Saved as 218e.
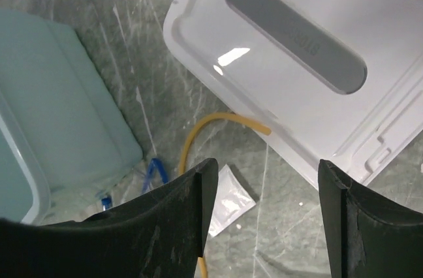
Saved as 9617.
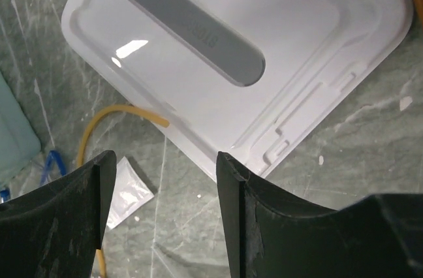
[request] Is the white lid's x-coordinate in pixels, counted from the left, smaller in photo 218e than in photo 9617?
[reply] no
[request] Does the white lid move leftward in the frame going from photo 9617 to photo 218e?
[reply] no
